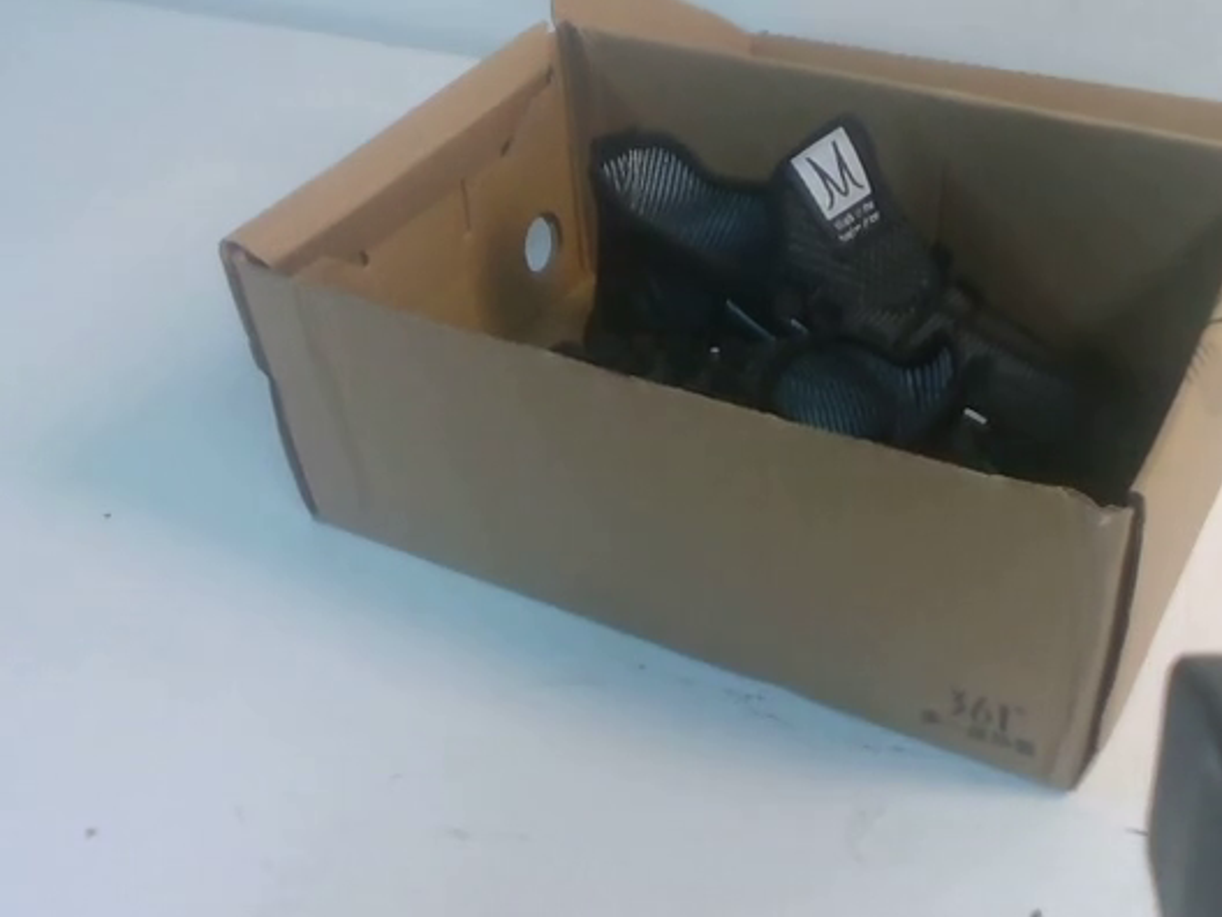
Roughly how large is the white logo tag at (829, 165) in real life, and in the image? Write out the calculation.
True size ≈ 2.8 cm
Endpoints: (815, 141), (853, 205)
Size in the image = √((853 - 815)² + (205 - 141)²) = 74 px
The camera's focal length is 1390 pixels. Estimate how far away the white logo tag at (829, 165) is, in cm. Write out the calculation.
Distance from the camera = focal length × true size / size in the image = 1390 × 2.8 / 74 = 52.6 cm
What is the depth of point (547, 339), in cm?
64.1
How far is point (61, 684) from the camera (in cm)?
49.3
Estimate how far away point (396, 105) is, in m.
0.835
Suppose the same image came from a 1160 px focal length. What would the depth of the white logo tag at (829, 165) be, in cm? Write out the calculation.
Distance from the camera = focal length × true size / size in the image = 1160 × 2.8 / 74 = 43.9 cm
